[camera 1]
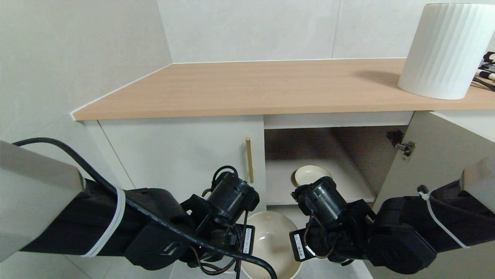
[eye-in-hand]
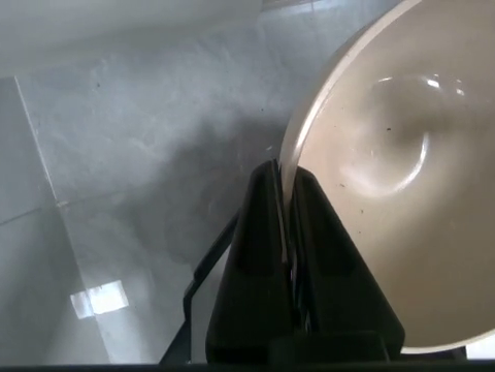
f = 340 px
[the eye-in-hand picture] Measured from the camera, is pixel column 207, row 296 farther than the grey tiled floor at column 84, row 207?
nope
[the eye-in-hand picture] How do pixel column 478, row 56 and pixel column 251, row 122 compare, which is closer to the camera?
pixel column 478, row 56
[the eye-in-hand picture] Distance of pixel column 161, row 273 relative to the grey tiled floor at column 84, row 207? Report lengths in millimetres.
202 mm
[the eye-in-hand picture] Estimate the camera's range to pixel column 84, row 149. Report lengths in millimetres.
656 mm
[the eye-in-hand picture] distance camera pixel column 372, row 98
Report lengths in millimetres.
155 mm
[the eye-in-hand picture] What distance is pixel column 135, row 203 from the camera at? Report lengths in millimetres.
682 mm
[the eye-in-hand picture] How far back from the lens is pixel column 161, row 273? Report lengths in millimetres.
710 mm
